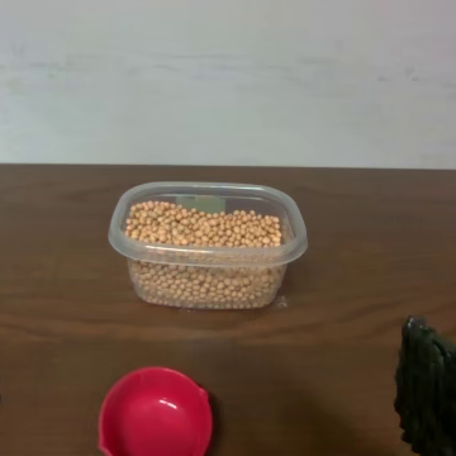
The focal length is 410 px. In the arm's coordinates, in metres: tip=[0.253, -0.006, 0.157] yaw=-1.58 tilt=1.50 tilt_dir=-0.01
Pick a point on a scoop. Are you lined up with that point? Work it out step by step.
Scoop: pixel (156, 419)
Spot straight below the gripper: below the picture
Error right in the picture ≈ -0.016 m
Error up in the picture ≈ 0.097 m
Picture right, in the arm's axes = (cos(yaw), sin(yaw)) = (cos(-1.58), sin(-1.58)) = (-0.009, -1.000)
Picture up, in the arm's axes = (-sin(yaw), cos(yaw)) = (1.000, -0.009)
Move = error right × picture right + error up × picture up = -0.016 × (-0.009, -1.000) + 0.097 × (1.000, -0.009) = (0.097, 0.015) m
Target = tip + move = (0.253, -0.006) + (0.097, 0.015) = (0.350, 0.009) m
Length of the move = √(0.097² + 0.015²) = 0.098 m
Lined up (within 0.02 m)? 0.098 ≥ 0.02, so no
